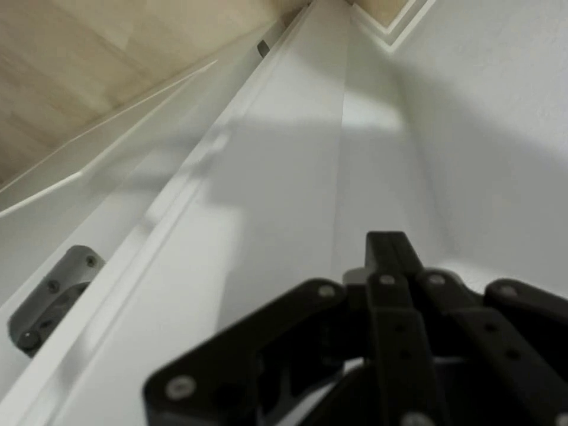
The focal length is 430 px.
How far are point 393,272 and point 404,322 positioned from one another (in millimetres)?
34

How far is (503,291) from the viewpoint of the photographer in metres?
0.116

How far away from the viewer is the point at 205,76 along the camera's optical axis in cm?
83.5

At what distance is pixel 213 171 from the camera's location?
0.227 m

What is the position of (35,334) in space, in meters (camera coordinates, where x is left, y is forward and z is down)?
(0.144, 0.259, 0.071)

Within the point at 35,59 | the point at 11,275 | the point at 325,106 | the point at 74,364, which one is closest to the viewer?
the point at 74,364

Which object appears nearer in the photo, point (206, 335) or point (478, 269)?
point (206, 335)

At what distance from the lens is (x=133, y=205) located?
0.370 m

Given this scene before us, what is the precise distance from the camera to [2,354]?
243 mm

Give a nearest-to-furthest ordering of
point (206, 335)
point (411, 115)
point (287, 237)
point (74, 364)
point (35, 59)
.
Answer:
point (74, 364), point (206, 335), point (287, 237), point (411, 115), point (35, 59)

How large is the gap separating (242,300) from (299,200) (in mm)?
99

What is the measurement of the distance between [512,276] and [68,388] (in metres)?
0.289

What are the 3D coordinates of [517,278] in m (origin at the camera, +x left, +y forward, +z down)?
(-0.165, 0.300, 0.047)

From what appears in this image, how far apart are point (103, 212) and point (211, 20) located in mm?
1034

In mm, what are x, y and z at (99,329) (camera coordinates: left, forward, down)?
(58, 140, 37)

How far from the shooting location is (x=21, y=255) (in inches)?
13.63

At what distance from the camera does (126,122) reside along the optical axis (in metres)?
0.847

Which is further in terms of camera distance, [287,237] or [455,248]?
[455,248]

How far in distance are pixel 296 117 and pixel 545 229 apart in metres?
0.206

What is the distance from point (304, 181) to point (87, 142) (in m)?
0.755

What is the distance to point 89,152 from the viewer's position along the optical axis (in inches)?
28.47

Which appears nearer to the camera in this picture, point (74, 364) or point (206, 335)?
point (74, 364)

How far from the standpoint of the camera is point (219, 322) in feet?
0.537
